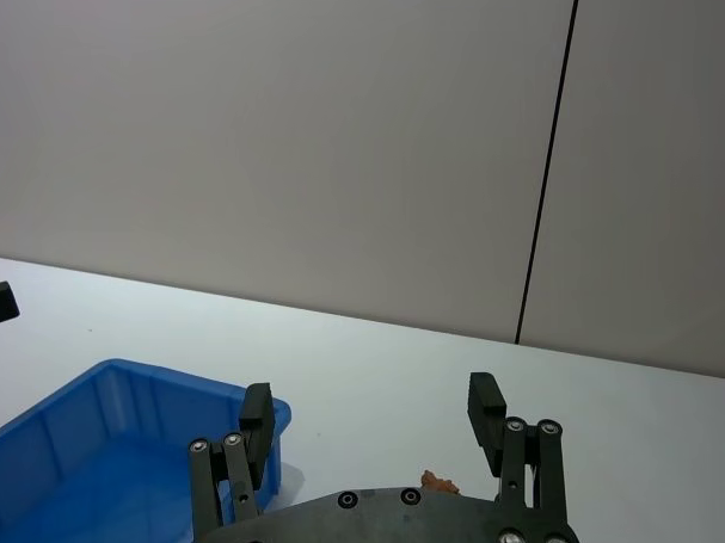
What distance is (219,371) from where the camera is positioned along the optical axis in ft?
1.656

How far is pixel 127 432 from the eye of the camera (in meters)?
0.405

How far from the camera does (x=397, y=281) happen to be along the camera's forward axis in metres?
0.594

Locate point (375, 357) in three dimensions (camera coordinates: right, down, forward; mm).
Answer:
(15, 98, 534)

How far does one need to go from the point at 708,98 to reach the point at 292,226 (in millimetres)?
455

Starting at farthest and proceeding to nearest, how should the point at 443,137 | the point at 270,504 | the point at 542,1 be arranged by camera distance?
the point at 443,137 → the point at 542,1 → the point at 270,504

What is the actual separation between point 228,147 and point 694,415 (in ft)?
1.939

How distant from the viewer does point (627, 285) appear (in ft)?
1.677

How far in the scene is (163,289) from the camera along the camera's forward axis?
2.213ft

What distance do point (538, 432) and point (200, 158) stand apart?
56.9cm

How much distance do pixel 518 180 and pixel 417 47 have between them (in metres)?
0.177

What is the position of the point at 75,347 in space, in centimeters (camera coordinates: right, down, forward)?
(-33.1, 8.8, 53.6)

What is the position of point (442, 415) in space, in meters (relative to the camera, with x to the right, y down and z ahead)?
(0.076, 0.138, 0.450)

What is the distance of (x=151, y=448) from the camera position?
394mm

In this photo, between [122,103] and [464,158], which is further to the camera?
[122,103]

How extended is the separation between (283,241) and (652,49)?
0.446 m

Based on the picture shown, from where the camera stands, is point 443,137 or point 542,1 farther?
point 443,137

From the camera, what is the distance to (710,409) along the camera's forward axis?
460 millimetres

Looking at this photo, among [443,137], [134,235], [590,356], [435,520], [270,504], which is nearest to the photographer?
[435,520]

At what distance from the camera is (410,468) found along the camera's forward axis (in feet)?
1.279

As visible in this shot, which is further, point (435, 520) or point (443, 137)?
point (443, 137)

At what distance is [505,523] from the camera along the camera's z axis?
9.9 cm

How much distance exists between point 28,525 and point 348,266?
40.0 cm
